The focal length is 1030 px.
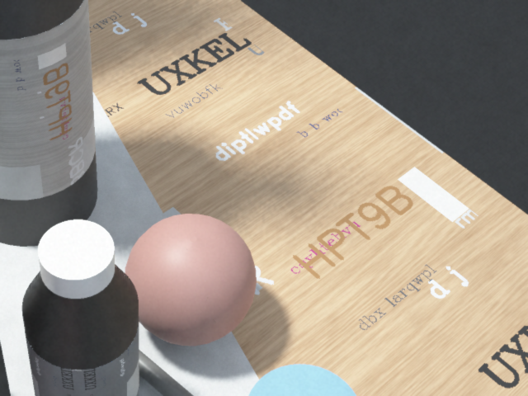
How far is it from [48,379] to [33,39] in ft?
0.492

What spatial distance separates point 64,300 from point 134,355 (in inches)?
2.19

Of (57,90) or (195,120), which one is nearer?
(57,90)

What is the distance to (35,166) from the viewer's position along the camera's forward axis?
1.703 feet

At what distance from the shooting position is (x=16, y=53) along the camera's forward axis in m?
0.460

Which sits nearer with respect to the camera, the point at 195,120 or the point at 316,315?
the point at 316,315

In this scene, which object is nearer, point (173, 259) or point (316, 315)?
point (173, 259)

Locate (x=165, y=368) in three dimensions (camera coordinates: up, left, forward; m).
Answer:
(-0.087, 0.050, 0.526)

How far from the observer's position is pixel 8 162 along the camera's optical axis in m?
0.514

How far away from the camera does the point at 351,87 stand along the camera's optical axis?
67.6 cm

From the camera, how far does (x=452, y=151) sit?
178.4 cm

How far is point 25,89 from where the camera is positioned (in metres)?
0.478

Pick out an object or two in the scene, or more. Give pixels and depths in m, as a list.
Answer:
- bottle (82,316): 0.418 m

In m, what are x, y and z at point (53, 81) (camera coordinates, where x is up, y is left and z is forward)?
(0.055, 0.099, 0.483)

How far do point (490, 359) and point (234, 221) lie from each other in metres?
0.162

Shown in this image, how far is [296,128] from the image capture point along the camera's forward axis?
64.8 cm

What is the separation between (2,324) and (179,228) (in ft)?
0.366

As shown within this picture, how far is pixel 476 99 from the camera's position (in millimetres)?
1874
